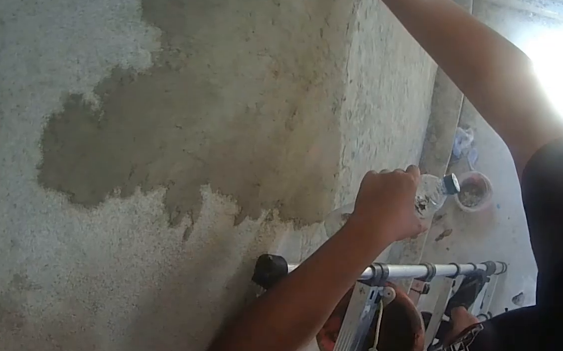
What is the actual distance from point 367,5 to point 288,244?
0.45m

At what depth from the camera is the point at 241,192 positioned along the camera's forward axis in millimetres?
330

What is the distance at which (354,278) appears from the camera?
34.6cm

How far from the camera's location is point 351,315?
0.57m

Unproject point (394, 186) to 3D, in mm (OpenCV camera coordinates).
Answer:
(144, 15, 376)

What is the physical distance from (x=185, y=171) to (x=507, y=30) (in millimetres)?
2794

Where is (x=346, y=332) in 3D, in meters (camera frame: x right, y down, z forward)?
(0.120, 0.326, 0.564)

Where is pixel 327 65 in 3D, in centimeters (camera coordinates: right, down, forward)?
(6.5, -16.0, 42.2)

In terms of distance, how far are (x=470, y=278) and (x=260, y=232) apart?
1099 mm

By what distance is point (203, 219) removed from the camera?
11.27 inches

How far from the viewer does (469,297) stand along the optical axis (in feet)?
3.33

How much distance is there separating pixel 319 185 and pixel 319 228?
3.93 inches

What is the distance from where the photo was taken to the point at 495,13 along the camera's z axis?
1.83 m

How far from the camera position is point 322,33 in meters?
0.38

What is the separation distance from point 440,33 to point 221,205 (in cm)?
30.4

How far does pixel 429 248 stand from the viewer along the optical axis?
1831 millimetres

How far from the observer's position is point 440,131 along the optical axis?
6.079ft
